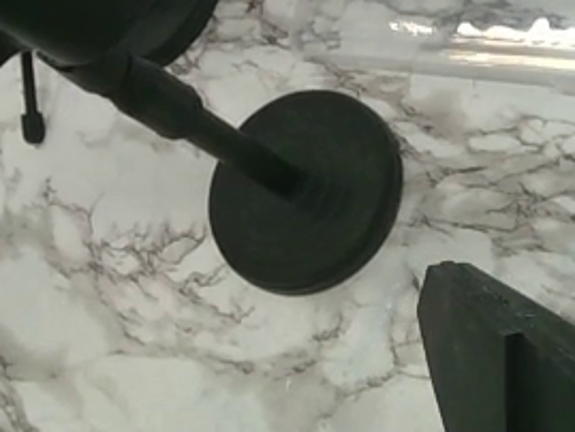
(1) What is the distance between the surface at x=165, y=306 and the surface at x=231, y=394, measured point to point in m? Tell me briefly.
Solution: roughly 0.069 meters
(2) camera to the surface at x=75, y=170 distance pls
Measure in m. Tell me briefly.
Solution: Looks like 0.547 meters.
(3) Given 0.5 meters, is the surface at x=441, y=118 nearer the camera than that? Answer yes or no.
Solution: yes
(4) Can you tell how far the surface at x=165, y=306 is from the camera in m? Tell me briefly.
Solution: Roughly 0.474 meters from the viewpoint.
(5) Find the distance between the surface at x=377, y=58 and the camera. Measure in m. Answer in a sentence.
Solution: It's roughly 0.445 meters from the lens.
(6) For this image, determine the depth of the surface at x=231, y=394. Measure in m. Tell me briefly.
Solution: About 0.435 meters from the camera.
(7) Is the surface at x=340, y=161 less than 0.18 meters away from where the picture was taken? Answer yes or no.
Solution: no
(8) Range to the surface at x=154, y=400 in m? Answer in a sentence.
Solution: The depth is 0.459 meters.
